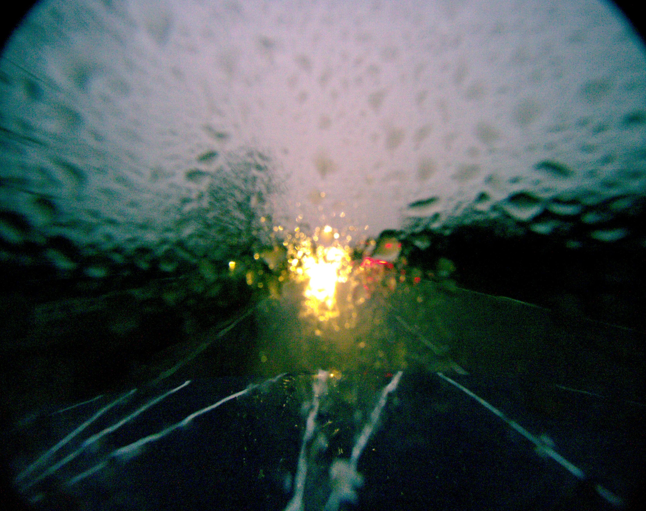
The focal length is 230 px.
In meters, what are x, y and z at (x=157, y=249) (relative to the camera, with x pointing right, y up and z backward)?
(-7.27, 0.38, -9.86)

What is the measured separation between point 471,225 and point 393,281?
27.7 ft

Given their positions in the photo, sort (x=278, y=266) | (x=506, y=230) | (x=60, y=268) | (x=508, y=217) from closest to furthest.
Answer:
(x=508, y=217) < (x=506, y=230) < (x=60, y=268) < (x=278, y=266)

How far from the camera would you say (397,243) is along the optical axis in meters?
34.2

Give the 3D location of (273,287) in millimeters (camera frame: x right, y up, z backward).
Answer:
(-2822, -1609, -12590)

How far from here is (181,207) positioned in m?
16.3

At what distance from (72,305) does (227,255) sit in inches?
376

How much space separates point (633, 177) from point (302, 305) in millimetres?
12627

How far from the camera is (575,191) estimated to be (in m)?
9.74

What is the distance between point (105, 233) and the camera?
673 cm

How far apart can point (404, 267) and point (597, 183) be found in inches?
656

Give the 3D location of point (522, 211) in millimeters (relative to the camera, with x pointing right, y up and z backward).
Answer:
(10989, 2565, -12590)

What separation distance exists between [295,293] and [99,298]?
54.0 ft

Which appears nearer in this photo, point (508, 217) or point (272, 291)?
point (272, 291)

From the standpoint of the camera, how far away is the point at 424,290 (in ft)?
33.4

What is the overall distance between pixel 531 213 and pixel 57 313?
26455 millimetres

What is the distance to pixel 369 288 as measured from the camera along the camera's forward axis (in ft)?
37.4

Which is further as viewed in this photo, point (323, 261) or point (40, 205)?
point (323, 261)

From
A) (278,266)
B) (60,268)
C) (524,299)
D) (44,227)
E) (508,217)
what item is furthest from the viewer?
(278,266)

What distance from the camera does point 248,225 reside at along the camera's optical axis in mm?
17779

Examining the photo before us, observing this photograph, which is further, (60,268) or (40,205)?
(60,268)

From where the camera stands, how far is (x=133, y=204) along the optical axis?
873 centimetres

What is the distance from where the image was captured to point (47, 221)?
5307mm
